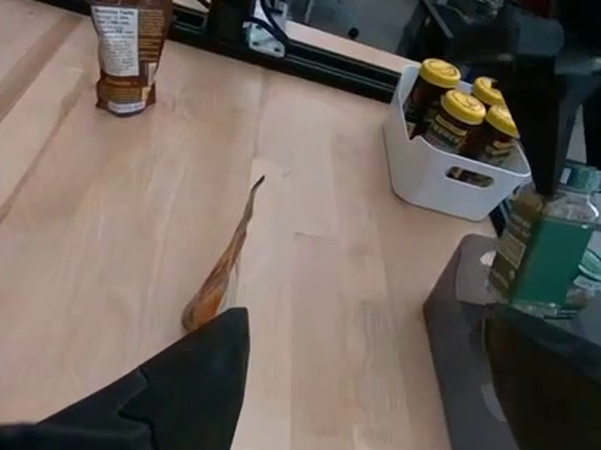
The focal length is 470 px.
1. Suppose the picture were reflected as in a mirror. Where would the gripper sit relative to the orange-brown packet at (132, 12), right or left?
Left
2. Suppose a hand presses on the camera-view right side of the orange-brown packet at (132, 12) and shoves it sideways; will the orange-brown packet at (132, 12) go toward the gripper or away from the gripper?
Away from the gripper
